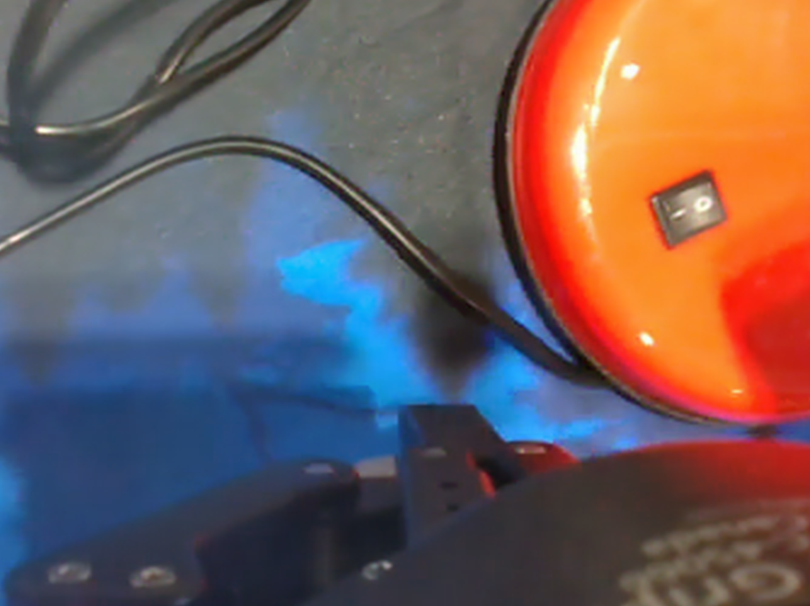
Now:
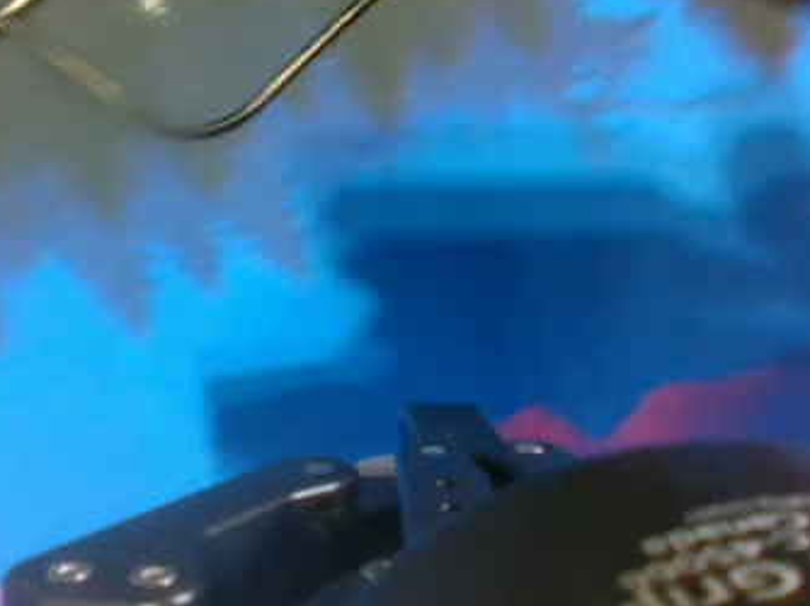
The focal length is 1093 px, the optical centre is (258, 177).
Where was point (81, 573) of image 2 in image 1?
on the gripper
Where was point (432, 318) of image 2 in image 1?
out of view
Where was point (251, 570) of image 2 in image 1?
on the gripper
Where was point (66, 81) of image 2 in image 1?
out of view
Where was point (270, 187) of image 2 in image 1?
out of view
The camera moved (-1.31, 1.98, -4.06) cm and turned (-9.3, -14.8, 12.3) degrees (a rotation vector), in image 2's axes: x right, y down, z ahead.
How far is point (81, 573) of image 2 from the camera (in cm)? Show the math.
Match in image 1: it moves with the camera, so can't triangulate
Depth ≈ 11.0 cm
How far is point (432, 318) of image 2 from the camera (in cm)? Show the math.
Match in image 1: out of view, so can't triangulate
Depth ≈ 31.0 cm
